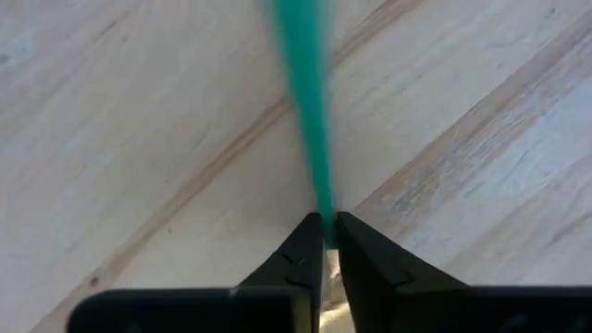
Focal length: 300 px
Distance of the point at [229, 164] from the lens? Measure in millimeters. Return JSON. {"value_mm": 107}
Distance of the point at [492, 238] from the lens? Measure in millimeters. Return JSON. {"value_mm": 133}
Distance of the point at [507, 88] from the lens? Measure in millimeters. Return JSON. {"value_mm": 115}
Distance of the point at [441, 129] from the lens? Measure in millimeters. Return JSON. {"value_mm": 117}
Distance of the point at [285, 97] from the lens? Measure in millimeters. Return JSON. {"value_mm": 101}
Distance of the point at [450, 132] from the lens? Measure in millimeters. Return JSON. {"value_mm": 118}
